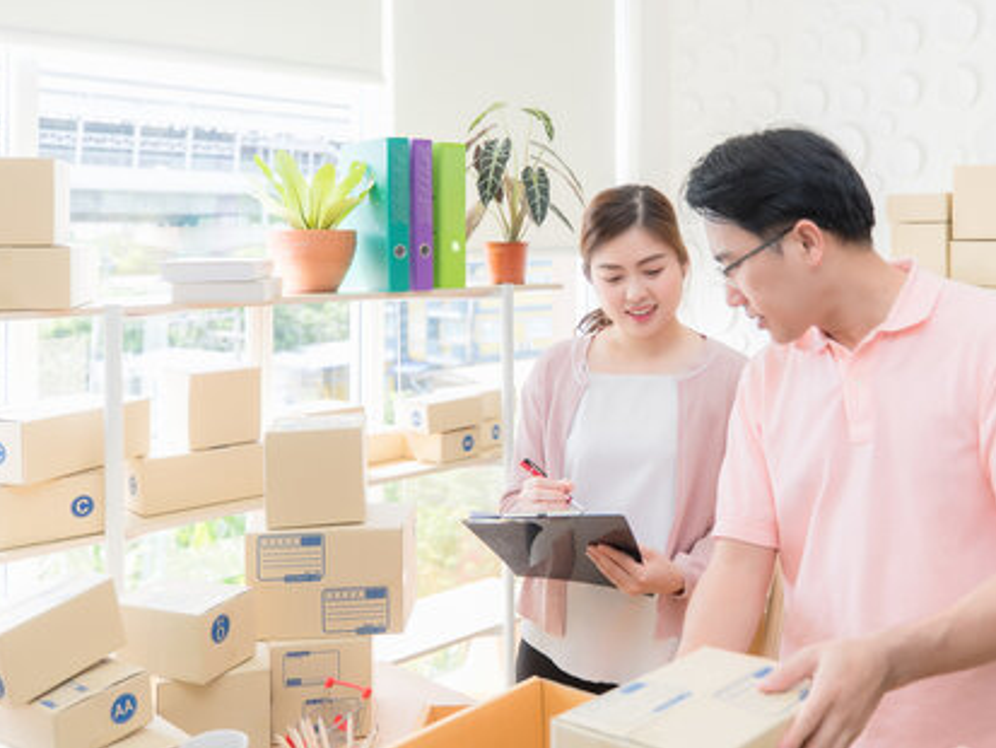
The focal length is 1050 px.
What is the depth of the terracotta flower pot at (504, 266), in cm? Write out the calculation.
Endpoints: (506, 241), (506, 285)
Physical span ≈ 12.6 cm
Span in pixels = 285 − 241 = 44 px
Distance from the camera = focal length × physical span ÷ span in pixels = 1050 × 12.6 ÷ 44 = 300.7 cm
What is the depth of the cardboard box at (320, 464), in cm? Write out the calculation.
Endpoints: (314, 414), (314, 528)
Physical span ≈ 20.1 cm
Span in pixels = 528 − 414 = 114 px
Distance from the camera = focal length × physical span ÷ span in pixels = 1050 × 20.1 ÷ 114 = 185.1 cm
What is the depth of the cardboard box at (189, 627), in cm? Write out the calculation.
Endpoints: (123, 631), (256, 631)
Physical span ≈ 20.4 cm
Span in pixels = 256 − 123 = 133 px
Distance from the camera = focal length × physical span ÷ span in pixels = 1050 × 20.4 ÷ 133 = 161.1 cm
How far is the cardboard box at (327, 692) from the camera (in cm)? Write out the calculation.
Endpoints: (269, 680), (373, 680)
Physical span ≈ 17.5 cm
Span in pixels = 373 − 269 = 104 px
Distance from the camera = focal length × physical span ÷ span in pixels = 1050 × 17.5 ÷ 104 = 176.7 cm
